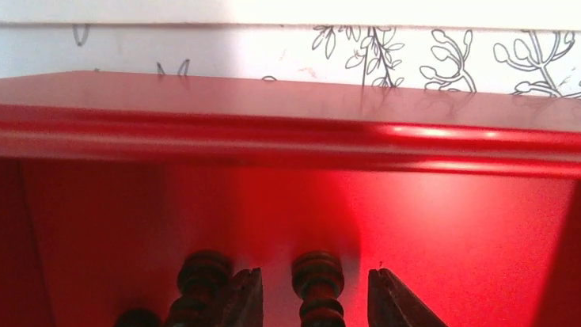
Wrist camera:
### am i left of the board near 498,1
Yes.

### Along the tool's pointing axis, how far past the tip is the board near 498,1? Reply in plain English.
Ignoring sideways offset, the board near 498,1 is ahead of the fingertips along the gripper's pointing direction by 23 millimeters.

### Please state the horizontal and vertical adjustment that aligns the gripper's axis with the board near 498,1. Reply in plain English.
The in-plane displacement from the gripper axis to the board near 498,1 amounts to 46 millimeters to the right and 72 millimeters up.

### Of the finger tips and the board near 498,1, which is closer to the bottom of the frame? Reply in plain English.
The finger tips are nearer the bottom of the frame than the board near 498,1.

